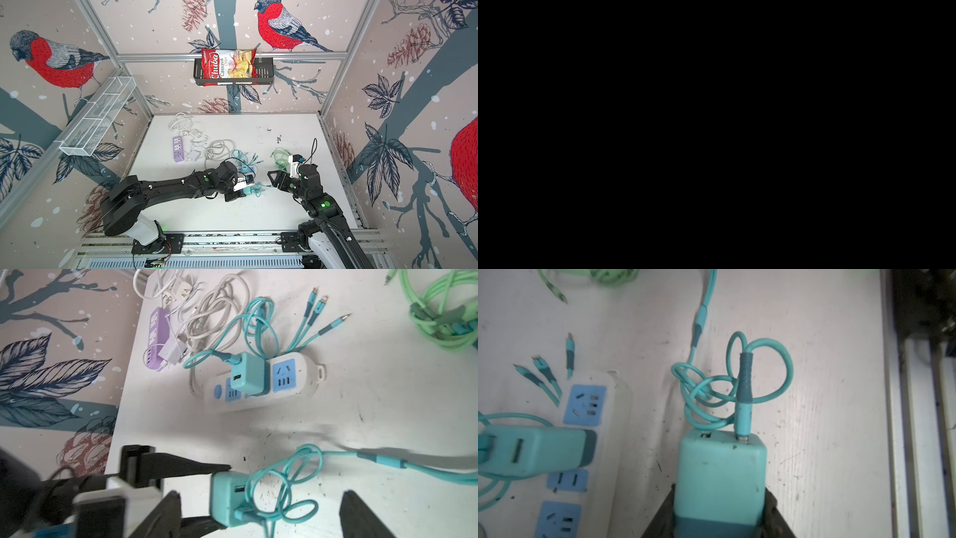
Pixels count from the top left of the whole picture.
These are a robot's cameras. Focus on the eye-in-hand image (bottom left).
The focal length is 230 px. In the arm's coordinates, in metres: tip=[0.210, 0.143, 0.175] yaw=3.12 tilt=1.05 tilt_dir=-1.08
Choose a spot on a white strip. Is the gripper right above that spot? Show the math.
White strip: pixel (293, 381)
Spot straight below the gripper: (375, 484)
Gap right in the image ~ -0.063 m
Gap up in the image ~ 0.100 m
Image right, in the arm's axes = (cos(yaw), sin(yaw)) = (cos(3.12), sin(3.12)) = (-1.000, 0.022)
Image up, in the arm's axes = (-sin(yaw), cos(yaw)) = (-0.022, -1.000)
Move = gap right * image right + gap up * image up = -0.063 * (-1.000, 0.022) + 0.100 * (-0.022, -1.000) = (0.061, -0.101) m
Goal = tip + move = (0.210, 0.143) + (0.061, -0.101) = (0.271, 0.042) m
Distance to move = sqrt(0.061**2 + (-0.101)**2) = 0.118 m
Lined up (within 0.02 m)? 0.118 >= 0.02, so no
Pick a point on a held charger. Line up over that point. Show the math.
Held charger: pixel (227, 497)
Spot straight below the gripper: (375, 484)
Gap right in the image ~ -0.104 m
Gap up in the image ~ -0.009 m
Image right, in the arm's axes = (cos(yaw), sin(yaw)) = (cos(3.12), sin(3.12)) = (-1.000, 0.022)
Image up, in the arm's axes = (-sin(yaw), cos(yaw)) = (-0.022, -1.000)
Move = gap right * image right + gap up * image up = -0.104 * (-1.000, 0.022) + (-0.009) * (-0.022, -1.000) = (0.104, 0.007) m
Goal = tip + move = (0.210, 0.143) + (0.104, 0.007) = (0.314, 0.150) m
Distance to move = sqrt(0.104**2 + 0.007**2) = 0.104 m
Already lined up (within 0.02 m)? 0.104 >= 0.02, so no
